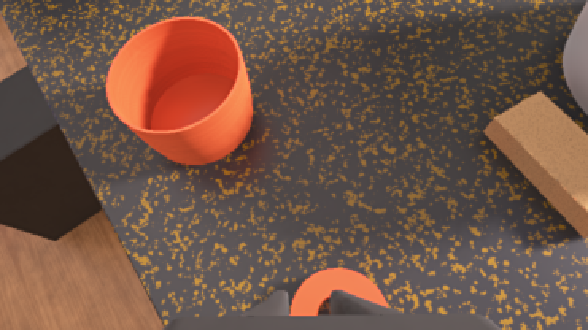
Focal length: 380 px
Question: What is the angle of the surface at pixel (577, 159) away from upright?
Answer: 90 deg

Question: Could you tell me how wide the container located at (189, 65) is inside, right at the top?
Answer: 105 mm

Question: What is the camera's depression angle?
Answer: 66 deg

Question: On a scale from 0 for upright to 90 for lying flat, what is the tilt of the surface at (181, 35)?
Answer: 2 deg

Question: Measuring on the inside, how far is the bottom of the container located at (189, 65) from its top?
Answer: 67 mm

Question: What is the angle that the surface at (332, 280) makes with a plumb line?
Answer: 90 deg

